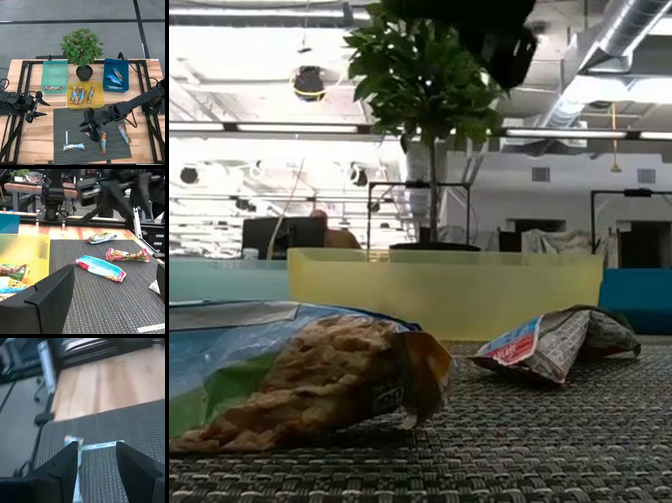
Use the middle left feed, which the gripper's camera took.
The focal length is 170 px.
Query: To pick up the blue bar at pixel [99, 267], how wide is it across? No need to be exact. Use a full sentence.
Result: The blue bar at pixel [99, 267] is roughly 0.04 m across.
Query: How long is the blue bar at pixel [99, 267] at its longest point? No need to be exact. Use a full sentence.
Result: The real-world length of the blue bar at pixel [99, 267] comes to approximately 0.14 m.
